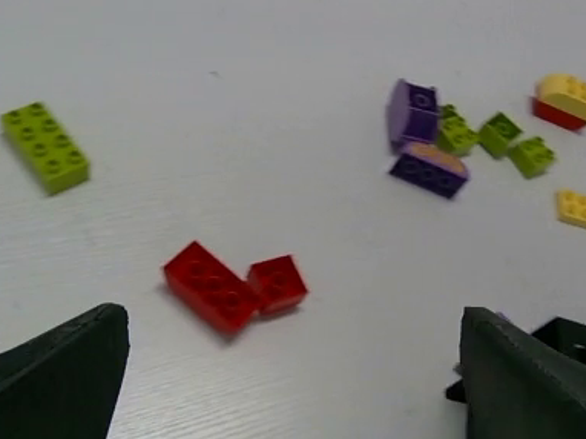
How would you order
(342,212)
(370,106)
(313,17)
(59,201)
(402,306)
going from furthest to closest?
(313,17) → (370,106) → (342,212) → (402,306) → (59,201)

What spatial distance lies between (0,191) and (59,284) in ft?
0.27

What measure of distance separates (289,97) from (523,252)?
0.816 ft

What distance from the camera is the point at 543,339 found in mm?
329

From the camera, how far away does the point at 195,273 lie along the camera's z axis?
40.1cm

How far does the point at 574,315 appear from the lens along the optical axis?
19.67 inches

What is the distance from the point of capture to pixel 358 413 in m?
0.40

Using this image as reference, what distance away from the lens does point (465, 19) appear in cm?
69.8

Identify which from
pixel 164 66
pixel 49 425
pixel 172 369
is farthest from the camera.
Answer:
pixel 164 66

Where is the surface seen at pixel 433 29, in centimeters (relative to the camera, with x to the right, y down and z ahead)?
(15.5, -20.8, 66.7)

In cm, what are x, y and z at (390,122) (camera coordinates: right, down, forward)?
(8.9, -8.8, 54.9)

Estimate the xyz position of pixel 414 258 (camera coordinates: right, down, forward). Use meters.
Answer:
(0.099, 0.032, 0.485)

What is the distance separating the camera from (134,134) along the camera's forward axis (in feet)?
1.55

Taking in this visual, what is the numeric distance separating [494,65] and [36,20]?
46.1 cm

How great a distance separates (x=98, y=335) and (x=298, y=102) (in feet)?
1.43

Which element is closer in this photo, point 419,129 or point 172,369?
point 172,369

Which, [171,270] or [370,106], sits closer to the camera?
[171,270]

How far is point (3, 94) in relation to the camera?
459 millimetres

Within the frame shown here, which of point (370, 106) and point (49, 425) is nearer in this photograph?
point (49, 425)

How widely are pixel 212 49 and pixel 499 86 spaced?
309 millimetres

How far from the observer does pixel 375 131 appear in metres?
0.55

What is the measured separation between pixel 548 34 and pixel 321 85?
348 mm

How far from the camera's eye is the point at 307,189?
49.1 cm
